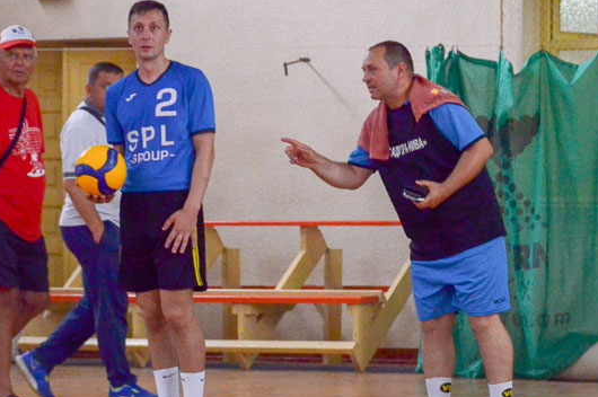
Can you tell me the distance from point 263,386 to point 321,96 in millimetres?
4951

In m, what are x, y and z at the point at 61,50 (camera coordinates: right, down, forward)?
(-2.02, -1.26, 20.57)

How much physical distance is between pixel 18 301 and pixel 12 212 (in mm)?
516

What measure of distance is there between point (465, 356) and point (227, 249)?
405 centimetres

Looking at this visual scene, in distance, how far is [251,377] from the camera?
666 inches

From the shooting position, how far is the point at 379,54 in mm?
10266

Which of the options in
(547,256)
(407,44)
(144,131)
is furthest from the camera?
(407,44)

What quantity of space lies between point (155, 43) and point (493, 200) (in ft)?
5.38

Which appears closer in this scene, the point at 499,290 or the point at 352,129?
the point at 499,290

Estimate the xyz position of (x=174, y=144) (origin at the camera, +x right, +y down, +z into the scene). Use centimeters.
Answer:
(-52, -22, 1002)

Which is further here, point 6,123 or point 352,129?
point 352,129

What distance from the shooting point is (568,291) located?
52.8 feet

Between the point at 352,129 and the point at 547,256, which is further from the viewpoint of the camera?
the point at 352,129

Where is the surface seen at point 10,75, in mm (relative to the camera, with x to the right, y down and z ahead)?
(-1393, -597, 11671)

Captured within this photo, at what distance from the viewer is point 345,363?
63.6 ft

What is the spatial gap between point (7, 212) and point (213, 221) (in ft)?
28.7

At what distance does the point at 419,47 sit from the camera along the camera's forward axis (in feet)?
63.9

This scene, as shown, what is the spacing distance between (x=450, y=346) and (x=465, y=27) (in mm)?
8897

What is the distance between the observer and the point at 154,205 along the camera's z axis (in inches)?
395

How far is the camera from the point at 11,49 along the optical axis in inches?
459

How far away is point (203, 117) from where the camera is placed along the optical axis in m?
10.1

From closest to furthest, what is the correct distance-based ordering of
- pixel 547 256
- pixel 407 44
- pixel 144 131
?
pixel 144 131, pixel 547 256, pixel 407 44

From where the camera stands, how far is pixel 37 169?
1180 cm
